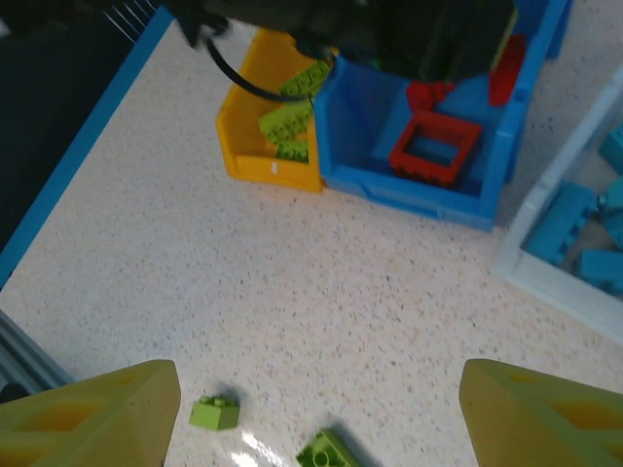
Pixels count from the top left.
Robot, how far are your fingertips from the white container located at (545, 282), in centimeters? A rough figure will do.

24

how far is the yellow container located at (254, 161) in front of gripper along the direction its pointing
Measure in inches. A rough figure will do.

13

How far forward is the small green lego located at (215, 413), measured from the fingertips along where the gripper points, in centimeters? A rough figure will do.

16

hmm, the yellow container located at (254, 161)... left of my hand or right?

left

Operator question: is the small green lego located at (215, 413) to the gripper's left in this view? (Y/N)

Y

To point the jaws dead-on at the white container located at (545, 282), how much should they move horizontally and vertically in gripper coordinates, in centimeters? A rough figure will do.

16 to the right and 7 down

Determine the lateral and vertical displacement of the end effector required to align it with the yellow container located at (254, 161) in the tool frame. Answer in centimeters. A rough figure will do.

6 to the left and 3 down

